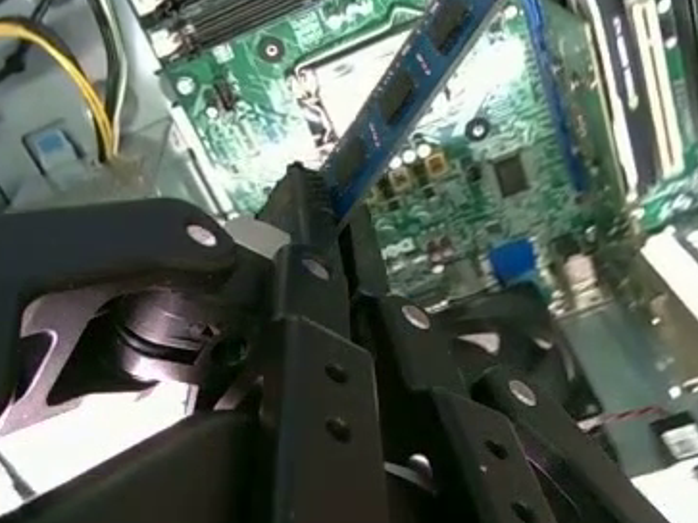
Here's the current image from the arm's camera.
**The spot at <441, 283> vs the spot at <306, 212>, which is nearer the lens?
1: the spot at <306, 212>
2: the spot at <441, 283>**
1

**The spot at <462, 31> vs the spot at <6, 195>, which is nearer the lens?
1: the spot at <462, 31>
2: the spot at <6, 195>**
1

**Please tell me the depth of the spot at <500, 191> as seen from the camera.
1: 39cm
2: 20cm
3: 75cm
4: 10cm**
1

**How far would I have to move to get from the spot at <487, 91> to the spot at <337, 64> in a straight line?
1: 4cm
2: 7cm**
2

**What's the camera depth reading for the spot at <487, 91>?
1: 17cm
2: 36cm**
2

